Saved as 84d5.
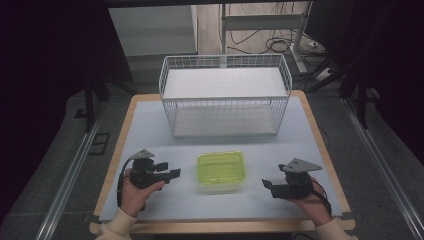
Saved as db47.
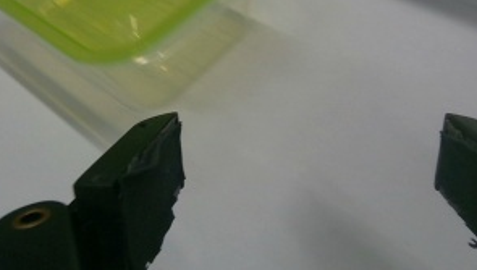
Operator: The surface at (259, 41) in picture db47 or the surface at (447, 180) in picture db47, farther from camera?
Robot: surface at (259, 41) in picture db47
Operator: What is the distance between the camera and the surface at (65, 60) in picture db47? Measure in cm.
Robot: 21.3
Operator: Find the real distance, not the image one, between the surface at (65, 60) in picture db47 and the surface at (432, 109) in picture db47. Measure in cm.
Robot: 20.4
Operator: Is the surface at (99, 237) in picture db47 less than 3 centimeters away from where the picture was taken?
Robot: No.
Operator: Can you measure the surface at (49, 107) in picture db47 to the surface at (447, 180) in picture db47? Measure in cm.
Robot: 19.0
